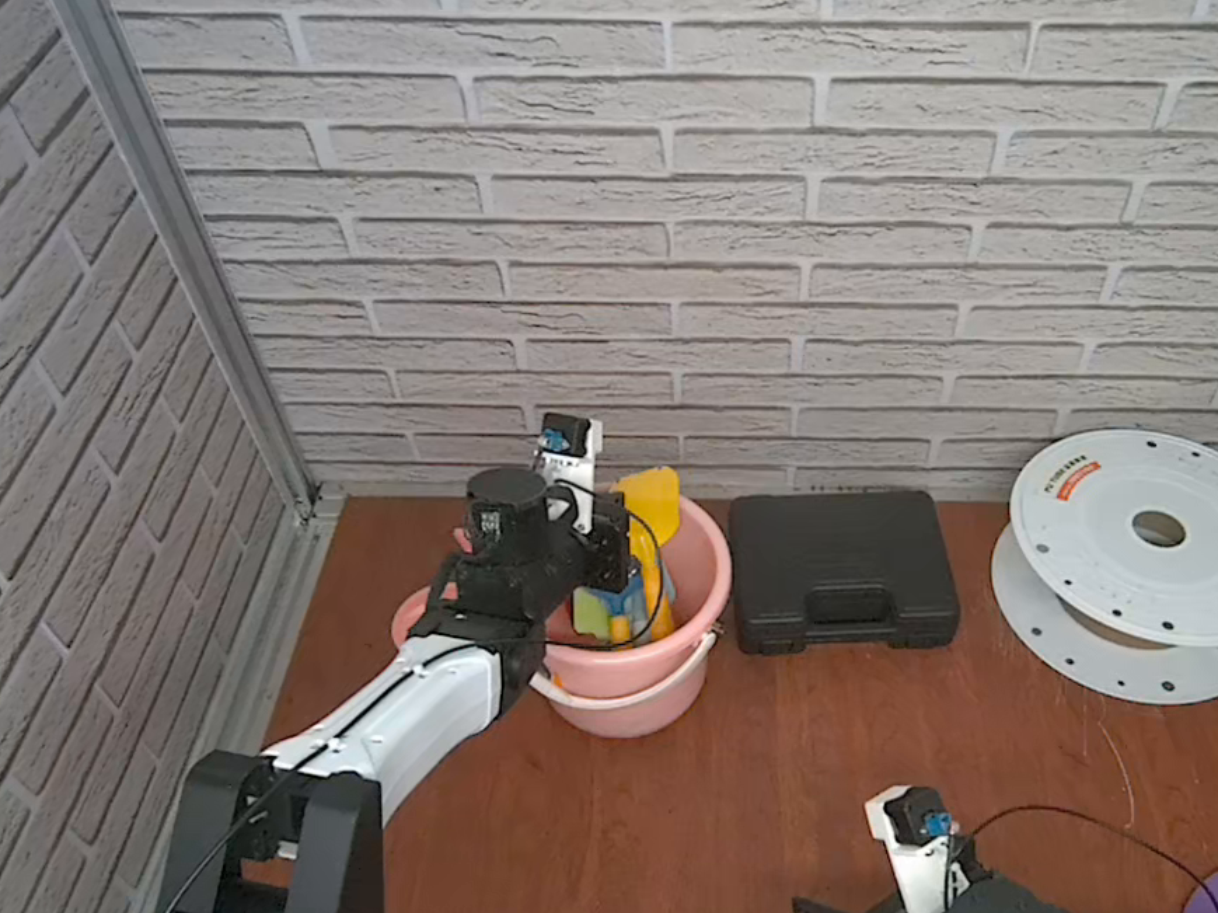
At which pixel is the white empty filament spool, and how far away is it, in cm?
(1158, 568), 103.8 cm
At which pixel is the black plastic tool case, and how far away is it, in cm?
(855, 564), 110.2 cm
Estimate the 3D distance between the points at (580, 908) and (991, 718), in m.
0.45
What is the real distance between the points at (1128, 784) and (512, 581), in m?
0.64
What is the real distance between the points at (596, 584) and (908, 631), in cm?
37.3
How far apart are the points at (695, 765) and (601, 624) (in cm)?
16.7
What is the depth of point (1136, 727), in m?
1.03
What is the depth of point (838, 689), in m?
1.06
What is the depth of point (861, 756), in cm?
100.9
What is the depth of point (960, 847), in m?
0.74
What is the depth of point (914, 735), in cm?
102.5
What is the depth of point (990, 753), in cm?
101.2
